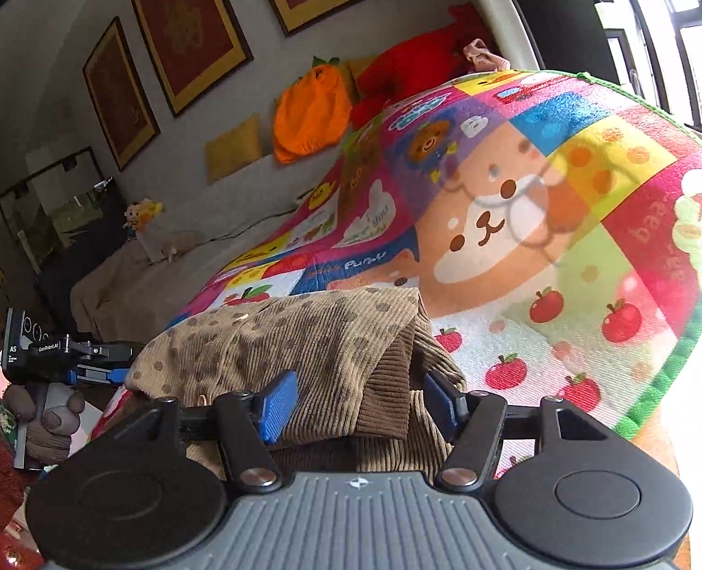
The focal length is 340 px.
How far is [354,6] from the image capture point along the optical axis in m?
1.035

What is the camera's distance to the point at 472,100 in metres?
0.443

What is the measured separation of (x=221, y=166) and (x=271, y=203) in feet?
1.543

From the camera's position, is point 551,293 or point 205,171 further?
point 205,171

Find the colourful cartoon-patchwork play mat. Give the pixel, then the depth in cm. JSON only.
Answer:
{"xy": [560, 243], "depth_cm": 24.0}

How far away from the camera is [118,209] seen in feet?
7.184

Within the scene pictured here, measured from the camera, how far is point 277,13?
3.744 feet

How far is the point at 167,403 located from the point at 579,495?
0.096m

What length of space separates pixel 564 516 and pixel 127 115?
2.656 m

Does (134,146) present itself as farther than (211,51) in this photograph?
Yes

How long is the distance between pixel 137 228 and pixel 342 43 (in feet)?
5.861

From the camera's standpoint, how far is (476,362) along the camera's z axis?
23.3 centimetres

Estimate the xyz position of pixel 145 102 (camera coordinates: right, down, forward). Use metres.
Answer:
(-1.325, -1.184, 1.667)

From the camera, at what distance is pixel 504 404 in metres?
0.084

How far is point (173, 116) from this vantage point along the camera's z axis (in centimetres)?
165.7

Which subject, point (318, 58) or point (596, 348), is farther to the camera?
point (318, 58)

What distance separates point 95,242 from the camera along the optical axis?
1.949 meters

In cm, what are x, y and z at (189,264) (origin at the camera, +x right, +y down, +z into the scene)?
(-70.5, -9.5, 137.0)
